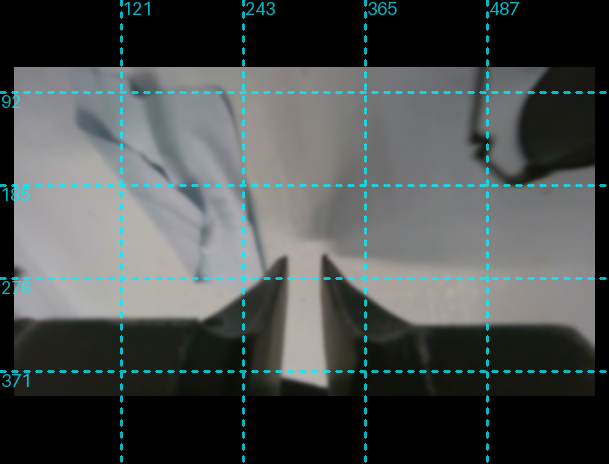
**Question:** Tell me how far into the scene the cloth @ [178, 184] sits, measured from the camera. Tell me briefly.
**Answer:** From the lens, the cloth @ [178, 184] is about 18.1 cm away.

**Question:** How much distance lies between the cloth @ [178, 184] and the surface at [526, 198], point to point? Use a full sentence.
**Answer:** The segment joining the cloth @ [178, 184] and the surface at [526, 198] has a length of 17.6 cm.

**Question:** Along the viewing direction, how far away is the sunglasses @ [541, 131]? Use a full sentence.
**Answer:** The sunglasses @ [541, 131] have a depth from the camera of 7.4 cm.

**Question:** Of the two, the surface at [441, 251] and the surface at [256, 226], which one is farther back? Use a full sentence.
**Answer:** Of the two, the surface at [441, 251] and the surface at [256, 226], the farther is the surface at [256, 226].

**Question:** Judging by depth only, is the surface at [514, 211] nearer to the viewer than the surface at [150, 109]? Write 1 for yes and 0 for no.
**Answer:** 1

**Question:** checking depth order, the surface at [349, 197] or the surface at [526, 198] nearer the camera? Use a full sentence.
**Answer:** Of the surface at [349, 197] and the surface at [526, 198], the shallower in depth is the surface at [526, 198].

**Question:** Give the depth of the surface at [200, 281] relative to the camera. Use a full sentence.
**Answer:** From where the picture was taken, the surface at [200, 281] is about 22.6 cm away.

